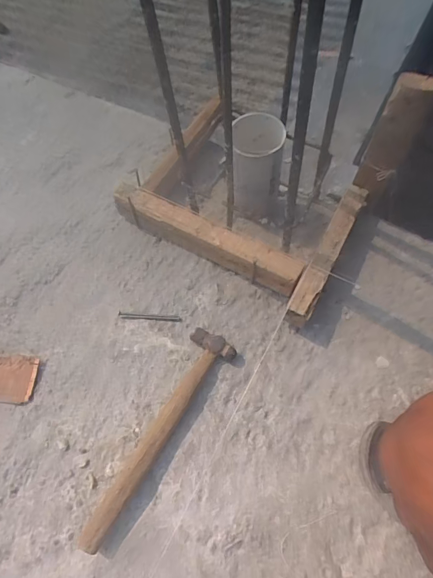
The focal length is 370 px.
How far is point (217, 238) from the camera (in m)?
0.624
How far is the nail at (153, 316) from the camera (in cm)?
64.1
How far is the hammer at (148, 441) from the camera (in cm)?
55.7
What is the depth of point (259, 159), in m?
0.587
